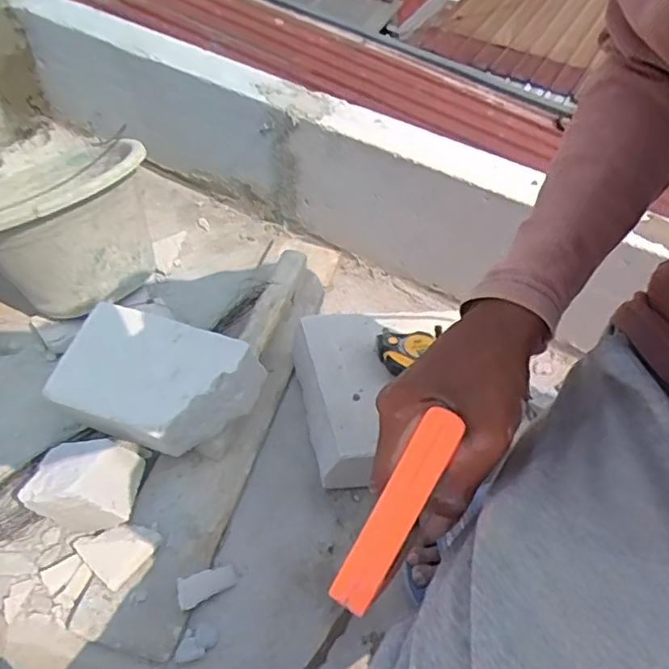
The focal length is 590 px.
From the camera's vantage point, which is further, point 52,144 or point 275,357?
point 52,144

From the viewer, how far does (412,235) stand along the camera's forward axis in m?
0.822

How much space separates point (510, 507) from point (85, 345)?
0.493 m

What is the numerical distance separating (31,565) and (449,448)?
0.490 m

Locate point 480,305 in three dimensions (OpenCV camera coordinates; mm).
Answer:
(87, -18, 353)

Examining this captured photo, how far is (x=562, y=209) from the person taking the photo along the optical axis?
1.141 ft

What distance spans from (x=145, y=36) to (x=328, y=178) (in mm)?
368

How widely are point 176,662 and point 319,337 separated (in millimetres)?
360

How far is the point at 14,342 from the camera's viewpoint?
2.532ft

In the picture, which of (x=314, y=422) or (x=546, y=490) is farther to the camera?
(x=314, y=422)

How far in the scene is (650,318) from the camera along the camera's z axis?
38.5 cm

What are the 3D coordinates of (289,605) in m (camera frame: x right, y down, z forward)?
(-0.045, 0.270, 0.587)

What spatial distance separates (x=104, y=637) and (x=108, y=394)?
226 millimetres

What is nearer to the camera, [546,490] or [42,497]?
[546,490]

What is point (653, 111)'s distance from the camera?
0.344m

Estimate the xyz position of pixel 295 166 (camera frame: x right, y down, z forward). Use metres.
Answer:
(-0.057, -0.245, 0.860)

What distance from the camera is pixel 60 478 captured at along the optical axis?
562 mm

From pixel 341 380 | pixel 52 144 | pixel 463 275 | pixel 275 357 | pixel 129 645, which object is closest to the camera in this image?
pixel 129 645

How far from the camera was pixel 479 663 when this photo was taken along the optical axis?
0.238m

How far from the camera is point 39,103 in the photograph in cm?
108.4

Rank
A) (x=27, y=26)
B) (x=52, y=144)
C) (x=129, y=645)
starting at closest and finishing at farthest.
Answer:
(x=129, y=645)
(x=27, y=26)
(x=52, y=144)

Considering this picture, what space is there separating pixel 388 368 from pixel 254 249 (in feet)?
1.139

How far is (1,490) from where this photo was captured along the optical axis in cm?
62.2
